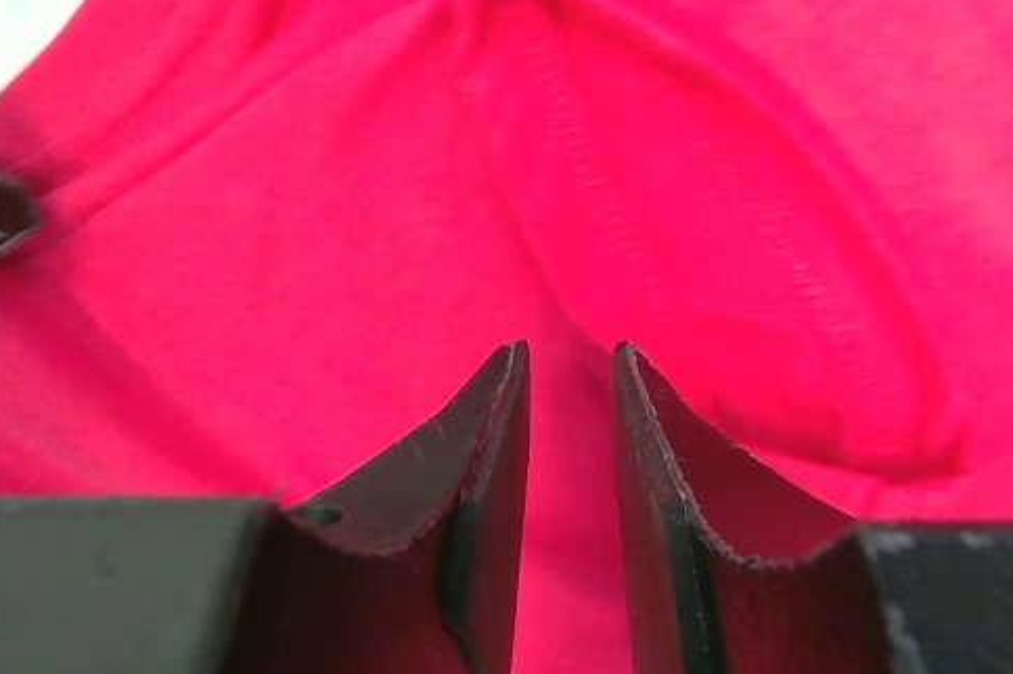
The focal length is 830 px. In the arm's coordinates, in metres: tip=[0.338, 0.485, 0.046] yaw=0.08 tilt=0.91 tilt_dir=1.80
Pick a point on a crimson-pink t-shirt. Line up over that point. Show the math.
Crimson-pink t-shirt: at (802, 76)
Spot straight below the gripper: (587, 357)
Error right in the image ≈ 0.044 m
Error up in the image ≈ 0.056 m
Image right, in the arm's axes = (cos(yaw), sin(yaw)) = (cos(0.08), sin(0.08)) = (0.997, 0.080)
Image up, in the arm's axes = (-sin(yaw), cos(yaw)) = (-0.080, 0.997)
Move = error right × image right + error up × image up = 0.044 × (0.997, 0.080) + 0.056 × (-0.080, 0.997) = (0.039, 0.059) m
Goal = tip + move = (0.338, 0.485) + (0.039, 0.059) = (0.377, 0.544) m
Distance to move = √(0.039² + 0.059²) = 0.071 m
Lined up already (within 0.02 m)? 0.071 ≥ 0.02, so no
